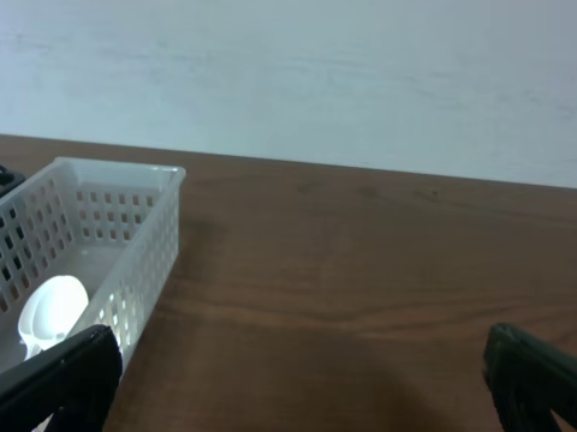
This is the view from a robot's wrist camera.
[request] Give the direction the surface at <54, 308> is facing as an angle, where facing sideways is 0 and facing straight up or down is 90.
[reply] 81 degrees.
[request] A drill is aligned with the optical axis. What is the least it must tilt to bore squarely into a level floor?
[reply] 59 degrees.
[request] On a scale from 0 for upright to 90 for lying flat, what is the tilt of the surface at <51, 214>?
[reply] 1 degree.
